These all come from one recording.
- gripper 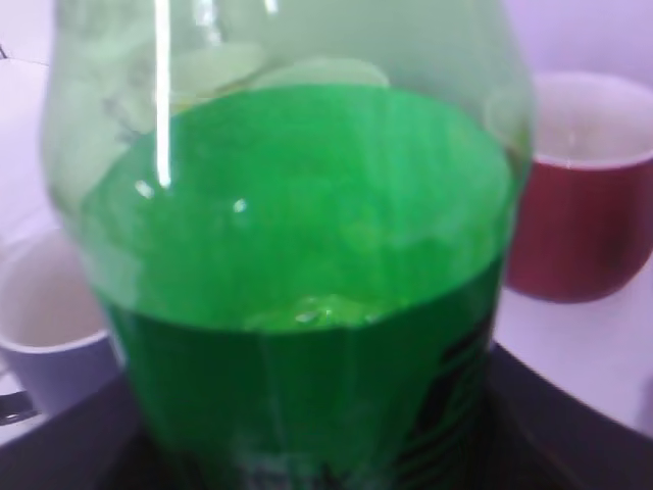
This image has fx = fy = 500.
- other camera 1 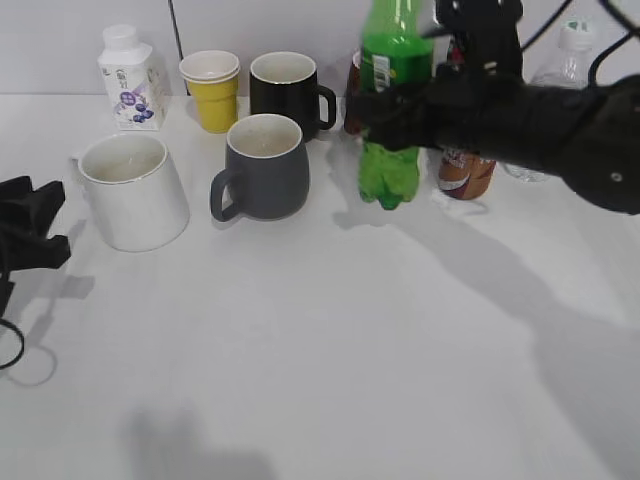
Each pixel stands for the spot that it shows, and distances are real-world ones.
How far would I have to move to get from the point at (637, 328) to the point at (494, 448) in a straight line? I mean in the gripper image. approximately 8.2 inches
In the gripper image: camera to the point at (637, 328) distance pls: approximately 9.2 inches
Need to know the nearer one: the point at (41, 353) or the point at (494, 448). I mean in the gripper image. the point at (494, 448)
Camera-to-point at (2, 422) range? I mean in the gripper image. approximately 8.6 inches
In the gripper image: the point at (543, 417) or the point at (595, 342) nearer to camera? the point at (543, 417)
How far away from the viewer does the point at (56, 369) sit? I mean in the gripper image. approximately 7.0 inches
